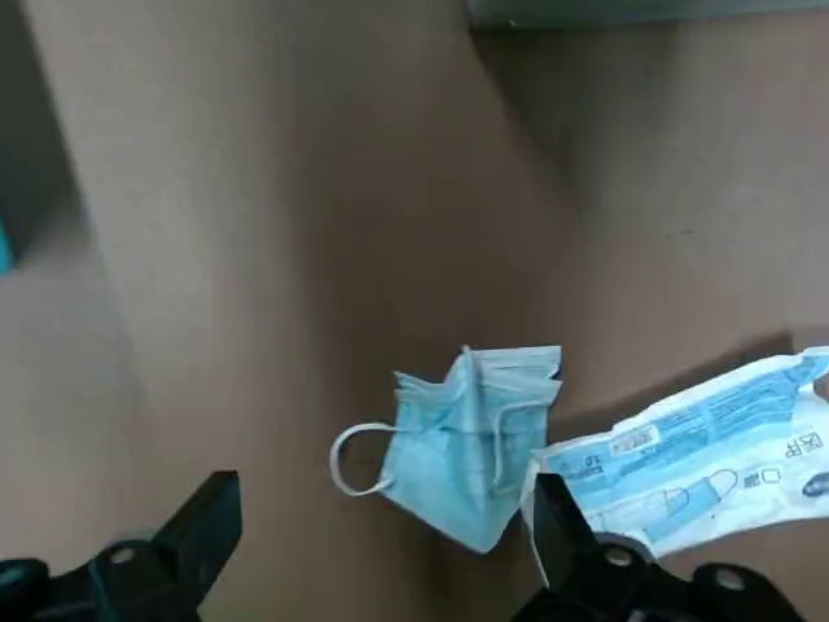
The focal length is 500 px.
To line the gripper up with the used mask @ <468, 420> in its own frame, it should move 3.6 cm to the right and 2.5 cm down.
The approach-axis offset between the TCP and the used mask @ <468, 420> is 13.1 cm.
